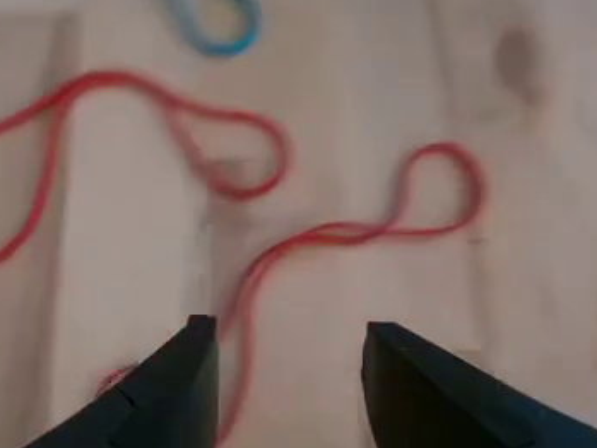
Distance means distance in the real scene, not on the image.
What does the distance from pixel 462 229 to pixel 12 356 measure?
141 mm

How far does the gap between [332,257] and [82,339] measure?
7.8cm

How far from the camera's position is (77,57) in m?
0.183

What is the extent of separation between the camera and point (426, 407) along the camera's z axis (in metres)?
0.077

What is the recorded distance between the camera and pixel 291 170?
17.9 cm

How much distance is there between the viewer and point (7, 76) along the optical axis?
0.177 metres

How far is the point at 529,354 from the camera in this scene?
169 millimetres

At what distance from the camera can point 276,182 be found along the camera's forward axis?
0.582 feet

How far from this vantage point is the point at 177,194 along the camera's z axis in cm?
17.2

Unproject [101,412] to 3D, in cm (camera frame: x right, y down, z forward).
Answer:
(-2.4, 2.3, 6.4)

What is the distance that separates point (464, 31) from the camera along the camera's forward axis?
20.5 centimetres

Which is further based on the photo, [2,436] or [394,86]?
[394,86]

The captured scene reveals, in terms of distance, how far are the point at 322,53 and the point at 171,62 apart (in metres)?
0.052

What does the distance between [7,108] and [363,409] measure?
146 millimetres

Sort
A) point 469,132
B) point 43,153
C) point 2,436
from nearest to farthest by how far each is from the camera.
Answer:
point 2,436, point 43,153, point 469,132

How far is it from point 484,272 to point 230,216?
0.264 feet

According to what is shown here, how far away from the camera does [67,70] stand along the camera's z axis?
0.181m

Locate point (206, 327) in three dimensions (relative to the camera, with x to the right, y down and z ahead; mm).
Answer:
(-17, 19, 98)

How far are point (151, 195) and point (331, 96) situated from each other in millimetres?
69

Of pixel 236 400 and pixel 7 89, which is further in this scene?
pixel 7 89

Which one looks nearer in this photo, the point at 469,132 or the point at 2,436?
the point at 2,436

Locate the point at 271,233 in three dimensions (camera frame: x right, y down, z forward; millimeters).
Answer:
(-9, 3, 171)

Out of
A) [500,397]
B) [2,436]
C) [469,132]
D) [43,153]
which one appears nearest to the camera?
[500,397]
